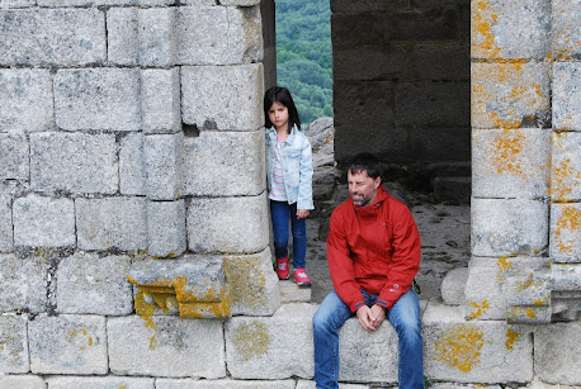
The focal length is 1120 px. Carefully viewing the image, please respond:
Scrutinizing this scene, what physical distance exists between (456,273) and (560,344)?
75 centimetres

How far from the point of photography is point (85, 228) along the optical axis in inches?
251

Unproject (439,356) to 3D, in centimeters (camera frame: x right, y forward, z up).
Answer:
(83, 621, -90)

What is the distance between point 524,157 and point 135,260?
7.32 feet

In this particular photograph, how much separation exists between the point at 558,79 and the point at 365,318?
5.40ft

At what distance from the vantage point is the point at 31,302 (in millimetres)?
6548

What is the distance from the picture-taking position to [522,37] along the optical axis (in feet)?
18.9

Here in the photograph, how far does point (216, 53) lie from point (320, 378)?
187 cm

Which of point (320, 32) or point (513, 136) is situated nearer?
point (513, 136)

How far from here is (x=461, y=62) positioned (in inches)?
383

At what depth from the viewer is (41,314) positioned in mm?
6553

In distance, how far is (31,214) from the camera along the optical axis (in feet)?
21.1

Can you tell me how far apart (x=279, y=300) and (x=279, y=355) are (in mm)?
324

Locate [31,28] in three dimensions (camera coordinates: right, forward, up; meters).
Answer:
(-1.44, 6.21, 0.92)

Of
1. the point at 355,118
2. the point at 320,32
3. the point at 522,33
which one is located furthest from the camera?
the point at 320,32

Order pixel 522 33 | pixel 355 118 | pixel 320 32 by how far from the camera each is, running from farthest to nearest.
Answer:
pixel 320 32, pixel 355 118, pixel 522 33

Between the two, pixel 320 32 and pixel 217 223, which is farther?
pixel 320 32

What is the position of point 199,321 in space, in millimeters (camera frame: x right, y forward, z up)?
(-517, 6392, -723)

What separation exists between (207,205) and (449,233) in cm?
272

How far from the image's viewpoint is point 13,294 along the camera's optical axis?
6.56 m

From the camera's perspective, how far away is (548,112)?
5.81 metres

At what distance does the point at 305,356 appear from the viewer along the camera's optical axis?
20.8 ft

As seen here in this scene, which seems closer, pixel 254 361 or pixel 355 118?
pixel 254 361
